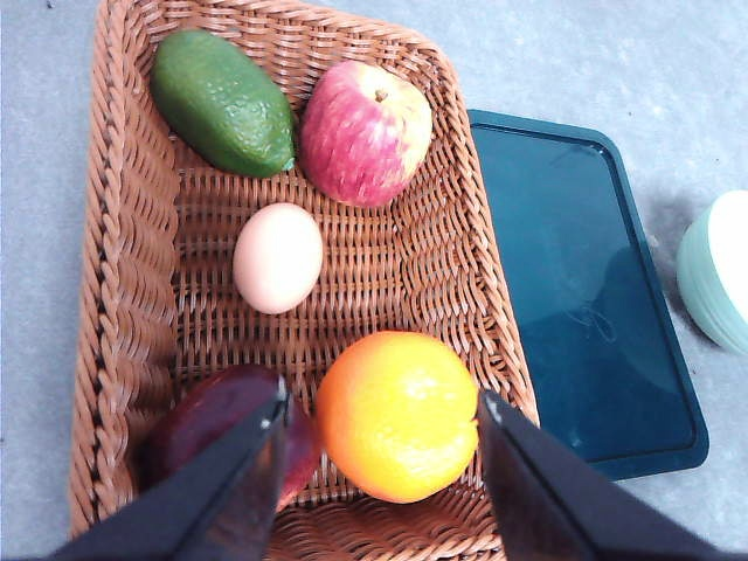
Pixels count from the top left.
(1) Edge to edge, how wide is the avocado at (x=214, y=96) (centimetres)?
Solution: Close to 5.4 centimetres.
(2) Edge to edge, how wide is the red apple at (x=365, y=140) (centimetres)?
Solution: Close to 6.5 centimetres.
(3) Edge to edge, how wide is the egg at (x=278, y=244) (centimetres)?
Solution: Close to 4.2 centimetres.
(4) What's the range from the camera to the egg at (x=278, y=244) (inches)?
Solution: It's 10.1 inches away.
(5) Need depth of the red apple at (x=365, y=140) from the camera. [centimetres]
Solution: Looks like 26.9 centimetres.
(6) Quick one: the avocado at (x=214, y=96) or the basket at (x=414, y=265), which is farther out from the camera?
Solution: The basket is the more distant one.
